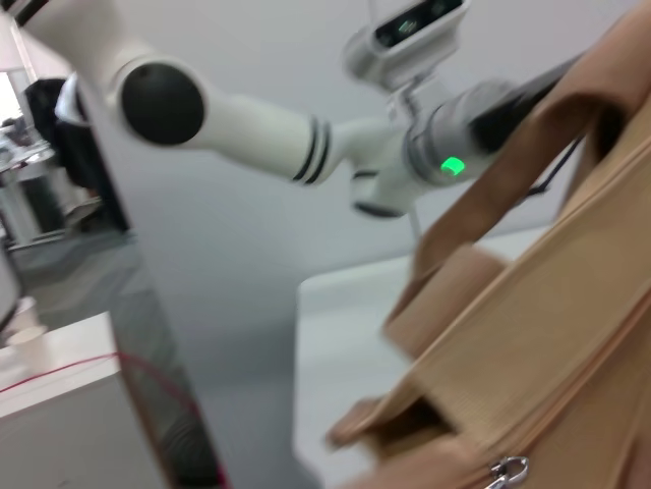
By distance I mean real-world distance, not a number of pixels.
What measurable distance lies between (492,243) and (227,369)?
17.42 inches

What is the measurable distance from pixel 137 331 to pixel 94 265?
1027 mm

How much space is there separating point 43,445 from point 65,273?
238.5cm

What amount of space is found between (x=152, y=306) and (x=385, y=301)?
1.791m

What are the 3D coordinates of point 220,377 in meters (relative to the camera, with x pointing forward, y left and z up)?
(0.960, 0.174, -0.204)

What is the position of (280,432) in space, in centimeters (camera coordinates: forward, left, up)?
(99.7, 8.4, -30.0)

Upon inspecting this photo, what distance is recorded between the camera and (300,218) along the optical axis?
876 mm

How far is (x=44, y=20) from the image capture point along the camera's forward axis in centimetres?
45.6

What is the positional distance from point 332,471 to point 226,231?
17.16 inches

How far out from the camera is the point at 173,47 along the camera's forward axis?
2.644ft

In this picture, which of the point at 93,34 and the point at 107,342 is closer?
the point at 93,34

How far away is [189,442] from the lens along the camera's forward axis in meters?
1.468

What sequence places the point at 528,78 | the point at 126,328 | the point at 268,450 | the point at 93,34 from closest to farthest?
the point at 93,34, the point at 528,78, the point at 268,450, the point at 126,328

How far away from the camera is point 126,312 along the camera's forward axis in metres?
2.396

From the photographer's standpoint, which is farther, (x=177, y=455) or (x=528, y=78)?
(x=177, y=455)

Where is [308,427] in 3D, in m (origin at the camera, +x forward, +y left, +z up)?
(0.597, 0.023, -0.175)

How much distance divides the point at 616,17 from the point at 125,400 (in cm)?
85.1

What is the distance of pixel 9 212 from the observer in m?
3.629

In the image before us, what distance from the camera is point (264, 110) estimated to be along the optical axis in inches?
20.77

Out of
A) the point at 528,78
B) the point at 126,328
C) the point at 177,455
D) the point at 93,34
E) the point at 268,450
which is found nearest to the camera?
the point at 93,34

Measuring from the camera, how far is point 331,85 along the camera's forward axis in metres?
0.827

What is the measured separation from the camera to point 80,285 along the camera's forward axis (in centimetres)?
283.2
